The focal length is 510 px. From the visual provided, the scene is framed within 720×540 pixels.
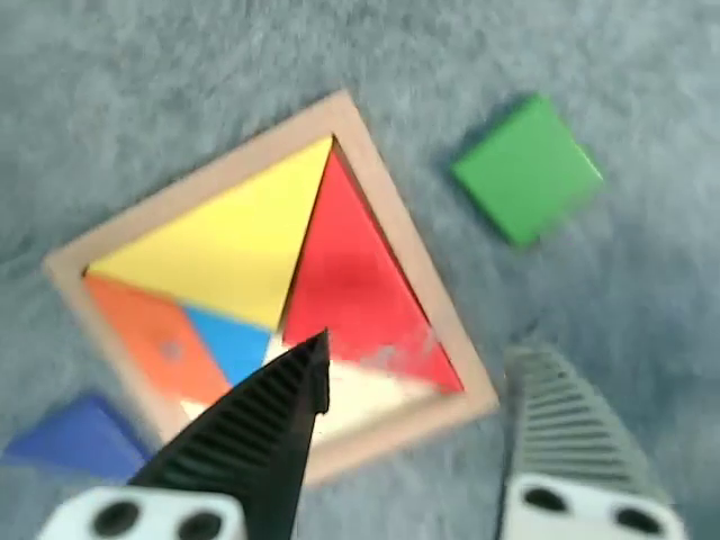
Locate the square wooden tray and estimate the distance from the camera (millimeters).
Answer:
[396,231], 171 millimeters

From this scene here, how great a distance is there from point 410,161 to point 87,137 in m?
0.11

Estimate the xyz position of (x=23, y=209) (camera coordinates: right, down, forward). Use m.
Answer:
(-0.122, -0.022, 0.185)

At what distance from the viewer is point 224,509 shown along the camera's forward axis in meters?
0.07

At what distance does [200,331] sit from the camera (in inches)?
7.21

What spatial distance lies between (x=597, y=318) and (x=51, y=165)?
202mm

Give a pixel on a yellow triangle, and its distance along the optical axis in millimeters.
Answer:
(231, 242), 173 millimeters

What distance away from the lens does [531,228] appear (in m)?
0.17

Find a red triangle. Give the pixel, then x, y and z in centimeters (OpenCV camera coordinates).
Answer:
(354,281), at (-0.1, 0.4, 17.5)

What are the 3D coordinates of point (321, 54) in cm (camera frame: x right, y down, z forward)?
(-1.2, -7.0, 16.5)

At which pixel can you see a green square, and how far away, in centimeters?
(527, 169), 16.2 centimeters

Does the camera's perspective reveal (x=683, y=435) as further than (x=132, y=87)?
Yes

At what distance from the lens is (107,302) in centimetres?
18.3

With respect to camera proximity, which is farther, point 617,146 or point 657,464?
point 657,464

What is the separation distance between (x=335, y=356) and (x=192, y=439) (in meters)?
0.10

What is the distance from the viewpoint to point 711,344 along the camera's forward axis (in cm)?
18.5

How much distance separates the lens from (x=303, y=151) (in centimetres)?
16.4

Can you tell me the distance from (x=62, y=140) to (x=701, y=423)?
0.26 meters

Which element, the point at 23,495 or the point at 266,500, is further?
the point at 23,495

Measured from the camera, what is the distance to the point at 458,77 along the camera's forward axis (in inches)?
6.47

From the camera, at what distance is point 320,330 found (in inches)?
7.10
